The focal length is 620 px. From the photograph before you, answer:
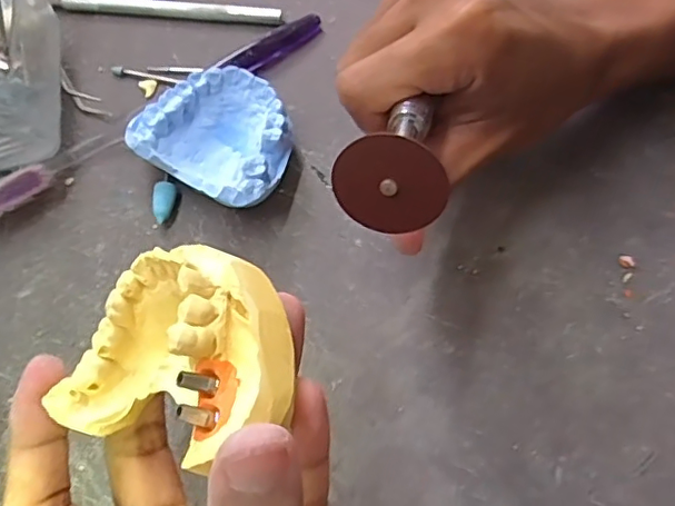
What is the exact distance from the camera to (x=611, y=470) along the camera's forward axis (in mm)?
241

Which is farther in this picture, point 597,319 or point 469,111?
point 597,319

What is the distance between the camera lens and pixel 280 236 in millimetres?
277

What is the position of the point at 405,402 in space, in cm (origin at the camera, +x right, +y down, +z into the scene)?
(2.7, 5.9, 25.0)

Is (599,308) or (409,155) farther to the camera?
(599,308)

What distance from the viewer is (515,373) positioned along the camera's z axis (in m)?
0.256

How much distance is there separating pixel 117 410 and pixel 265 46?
19.7 cm

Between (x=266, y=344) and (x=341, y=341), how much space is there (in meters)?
0.107

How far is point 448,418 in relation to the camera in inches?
9.76

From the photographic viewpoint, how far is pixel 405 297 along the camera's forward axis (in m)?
0.267

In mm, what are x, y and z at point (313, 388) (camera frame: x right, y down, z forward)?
(-6, 35, 165)

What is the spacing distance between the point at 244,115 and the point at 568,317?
17.0 cm

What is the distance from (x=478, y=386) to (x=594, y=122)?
14.3 centimetres

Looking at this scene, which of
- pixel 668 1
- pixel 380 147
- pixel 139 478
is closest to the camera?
pixel 380 147

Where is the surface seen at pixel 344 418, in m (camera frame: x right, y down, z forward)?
(0.003, 0.065, 0.247)

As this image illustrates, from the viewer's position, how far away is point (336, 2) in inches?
13.04

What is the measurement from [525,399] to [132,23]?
0.871 feet

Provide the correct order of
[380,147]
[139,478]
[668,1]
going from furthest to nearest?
1. [668,1]
2. [139,478]
3. [380,147]

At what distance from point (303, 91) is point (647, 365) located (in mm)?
200

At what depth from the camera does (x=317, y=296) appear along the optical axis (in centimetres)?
26.6

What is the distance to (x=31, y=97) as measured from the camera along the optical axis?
0.937 feet

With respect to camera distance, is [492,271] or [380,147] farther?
[492,271]

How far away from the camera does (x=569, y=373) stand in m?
0.256
